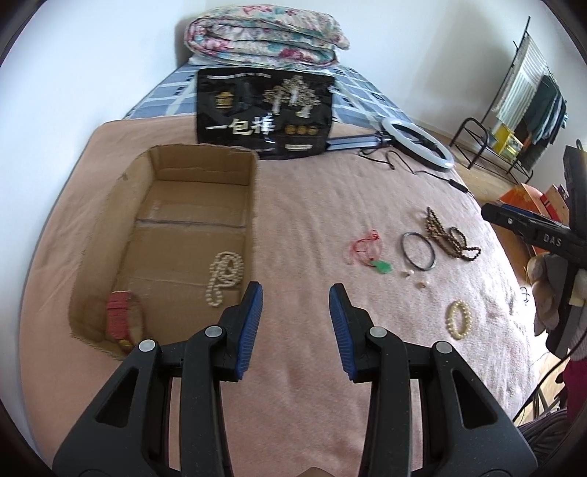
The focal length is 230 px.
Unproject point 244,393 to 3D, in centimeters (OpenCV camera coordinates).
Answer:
(-4.7, 15.5, 17.0)

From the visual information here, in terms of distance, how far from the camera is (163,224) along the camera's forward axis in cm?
25.3

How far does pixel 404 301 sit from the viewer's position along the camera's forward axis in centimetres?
26.0

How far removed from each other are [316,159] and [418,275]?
26.7 centimetres

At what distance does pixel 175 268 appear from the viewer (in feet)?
0.738

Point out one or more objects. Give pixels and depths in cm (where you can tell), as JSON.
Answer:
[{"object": "red bracelet", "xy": [123, 316]}, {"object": "metal rack", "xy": [485, 135]}, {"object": "black printed bag", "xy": [264, 110], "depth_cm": 32.7}, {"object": "pearl necklace", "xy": [224, 275]}, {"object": "cardboard box", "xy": [206, 165], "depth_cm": 29.0}]

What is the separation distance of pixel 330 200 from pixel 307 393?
0.874 feet

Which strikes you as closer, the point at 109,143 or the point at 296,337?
the point at 296,337

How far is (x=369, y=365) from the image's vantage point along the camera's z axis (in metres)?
0.061

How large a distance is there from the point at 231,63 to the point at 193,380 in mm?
1102

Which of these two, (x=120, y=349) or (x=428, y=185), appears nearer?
(x=120, y=349)

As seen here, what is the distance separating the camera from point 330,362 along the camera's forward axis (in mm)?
203

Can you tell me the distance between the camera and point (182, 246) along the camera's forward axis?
242 mm

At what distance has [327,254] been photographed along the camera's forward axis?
11.12 inches

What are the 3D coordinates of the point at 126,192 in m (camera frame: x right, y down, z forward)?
(-0.212, -0.049, 0.224)

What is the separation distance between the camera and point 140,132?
0.359 metres

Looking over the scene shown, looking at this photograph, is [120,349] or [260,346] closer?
[120,349]

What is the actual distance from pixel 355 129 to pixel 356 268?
38.2 centimetres
